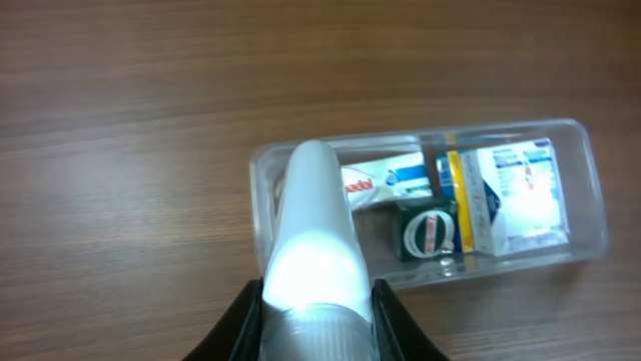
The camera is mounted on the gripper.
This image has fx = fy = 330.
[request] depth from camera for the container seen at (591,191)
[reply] 40.8 centimetres.
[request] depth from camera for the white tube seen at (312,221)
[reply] 9.4 centimetres.
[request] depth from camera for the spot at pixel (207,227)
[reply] 35.1 centimetres.
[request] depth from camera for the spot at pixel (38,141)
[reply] 34.3 centimetres.
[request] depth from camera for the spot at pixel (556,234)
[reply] 31.5 centimetres.
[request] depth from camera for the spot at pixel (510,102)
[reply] 41.0 centimetres.
